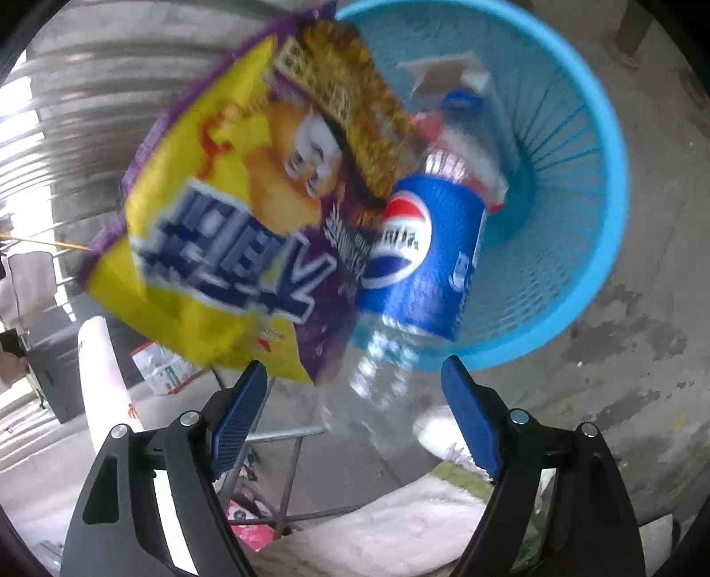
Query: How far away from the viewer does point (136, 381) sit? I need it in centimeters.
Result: approximately 82.3 cm
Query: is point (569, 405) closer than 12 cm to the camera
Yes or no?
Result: no
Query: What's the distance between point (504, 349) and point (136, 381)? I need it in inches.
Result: approximately 48.9 in
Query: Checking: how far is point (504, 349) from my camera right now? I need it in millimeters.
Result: approximately 134 mm
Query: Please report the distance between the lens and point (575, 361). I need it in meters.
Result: approximately 0.270 m
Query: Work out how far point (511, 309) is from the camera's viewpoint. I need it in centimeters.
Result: approximately 15.6 cm
